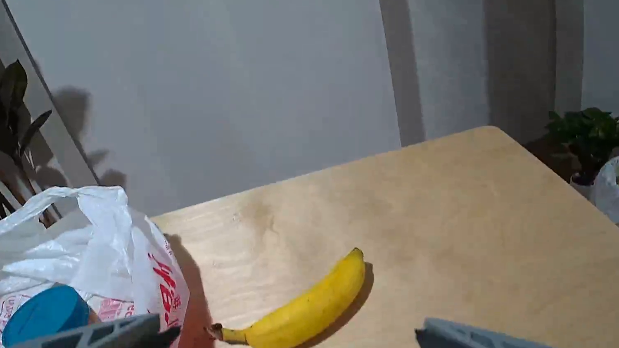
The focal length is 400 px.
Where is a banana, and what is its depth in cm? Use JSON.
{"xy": [315, 310], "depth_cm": 32.8}
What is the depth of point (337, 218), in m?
0.468
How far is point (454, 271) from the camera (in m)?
0.357
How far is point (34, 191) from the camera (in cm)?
147.1
